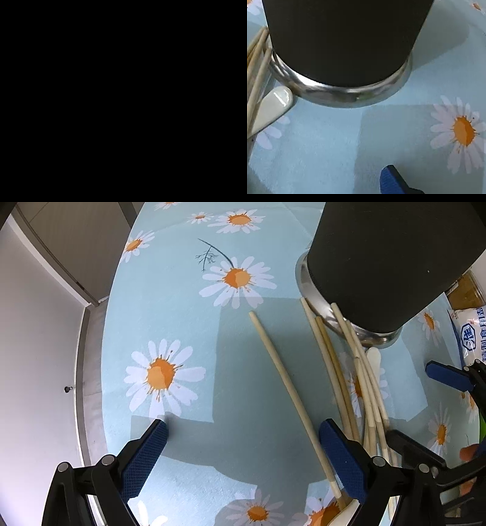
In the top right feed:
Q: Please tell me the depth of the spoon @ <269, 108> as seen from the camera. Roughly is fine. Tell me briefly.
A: It's 125 mm away.
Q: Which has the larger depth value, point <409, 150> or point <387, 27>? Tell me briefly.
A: Point <409, 150> sits farther back.
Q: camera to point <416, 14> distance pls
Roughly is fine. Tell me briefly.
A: Around 95 mm.
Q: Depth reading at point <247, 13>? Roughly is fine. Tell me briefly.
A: Roughly 165 mm.
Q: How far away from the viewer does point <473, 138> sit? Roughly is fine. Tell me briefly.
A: I'd estimate 150 mm.
